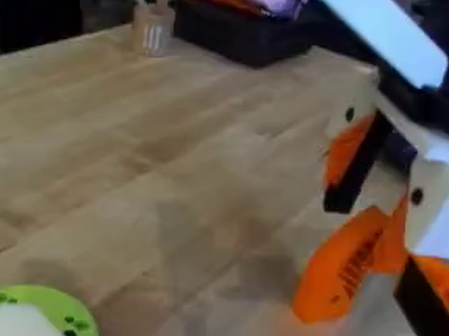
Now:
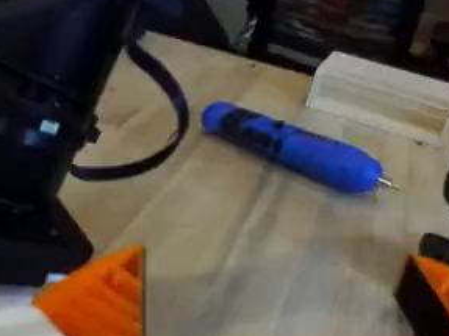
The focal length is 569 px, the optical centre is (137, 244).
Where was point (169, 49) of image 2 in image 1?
[334, 65]
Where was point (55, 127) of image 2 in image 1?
moved
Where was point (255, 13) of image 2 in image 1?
hidden
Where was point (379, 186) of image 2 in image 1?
out of view
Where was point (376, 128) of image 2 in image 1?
out of view
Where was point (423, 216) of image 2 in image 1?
out of view
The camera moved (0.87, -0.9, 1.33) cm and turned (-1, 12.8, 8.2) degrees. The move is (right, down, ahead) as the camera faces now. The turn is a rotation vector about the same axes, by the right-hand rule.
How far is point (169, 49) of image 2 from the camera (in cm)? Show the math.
In image 1: (334, 65)
Lens distortion: small
Corrected for the turn = (334, 65) rotated by (1, -12.8, -8.2) degrees = (174, 46)
Disparity in x = 174 − 169 = 5 px, too small to triangulate
Depth ≈ 88.1 cm
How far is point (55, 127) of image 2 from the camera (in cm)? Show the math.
In image 1: it moved, so can't triangulate
Depth ≈ 23.1 cm
